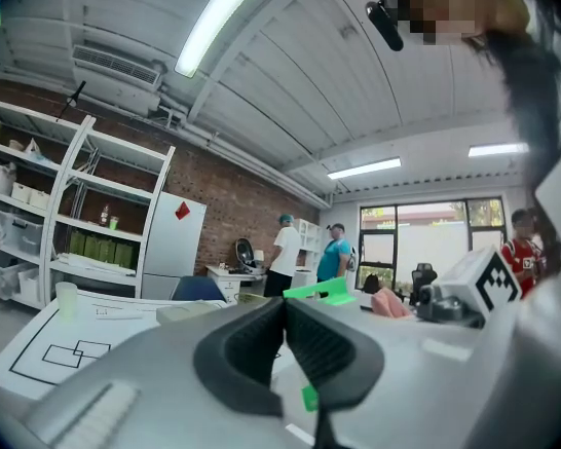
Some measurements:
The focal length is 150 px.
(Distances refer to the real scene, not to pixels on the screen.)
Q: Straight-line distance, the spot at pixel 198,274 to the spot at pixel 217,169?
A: approx. 1.72 metres
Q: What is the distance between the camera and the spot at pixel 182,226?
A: approx. 1.49 metres
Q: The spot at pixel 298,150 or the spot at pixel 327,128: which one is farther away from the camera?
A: the spot at pixel 298,150
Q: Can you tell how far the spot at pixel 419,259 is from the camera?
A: approx. 2.74 metres
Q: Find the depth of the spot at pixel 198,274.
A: approx. 2.12 metres
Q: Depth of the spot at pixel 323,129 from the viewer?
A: approx. 2.01 metres
